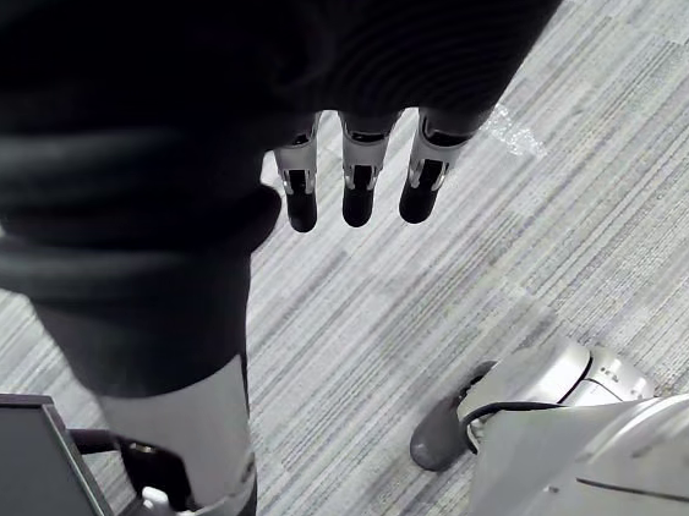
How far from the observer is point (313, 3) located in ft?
0.165

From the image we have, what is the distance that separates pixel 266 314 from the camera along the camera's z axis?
666 millimetres

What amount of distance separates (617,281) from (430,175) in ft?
1.689

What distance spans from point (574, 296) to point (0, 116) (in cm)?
61.9

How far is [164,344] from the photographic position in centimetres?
6.6

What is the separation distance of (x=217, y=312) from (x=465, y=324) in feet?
1.789

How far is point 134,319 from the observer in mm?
61

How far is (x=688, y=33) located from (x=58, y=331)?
0.863 m

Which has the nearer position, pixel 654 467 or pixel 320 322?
pixel 654 467

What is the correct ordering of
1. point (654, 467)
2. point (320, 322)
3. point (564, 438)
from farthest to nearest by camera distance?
point (320, 322), point (564, 438), point (654, 467)

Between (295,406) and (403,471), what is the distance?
7.66 inches

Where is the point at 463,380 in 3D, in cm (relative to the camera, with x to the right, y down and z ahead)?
(17.5, 18.3, 54.3)

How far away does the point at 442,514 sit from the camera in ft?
1.644

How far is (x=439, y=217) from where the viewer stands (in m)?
0.620

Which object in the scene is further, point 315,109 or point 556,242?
point 556,242

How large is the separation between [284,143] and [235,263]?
0.023 meters

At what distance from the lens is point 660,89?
580 millimetres

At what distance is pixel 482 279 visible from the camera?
22.66 inches

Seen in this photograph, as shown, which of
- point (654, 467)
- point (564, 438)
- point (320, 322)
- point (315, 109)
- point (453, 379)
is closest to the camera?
point (315, 109)

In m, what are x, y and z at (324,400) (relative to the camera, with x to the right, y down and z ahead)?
(-0.033, 0.234, 0.591)

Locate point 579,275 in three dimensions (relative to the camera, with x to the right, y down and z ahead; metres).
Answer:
(0.336, 0.026, 0.542)

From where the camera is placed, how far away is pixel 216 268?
0.063m

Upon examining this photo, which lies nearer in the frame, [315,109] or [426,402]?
[315,109]
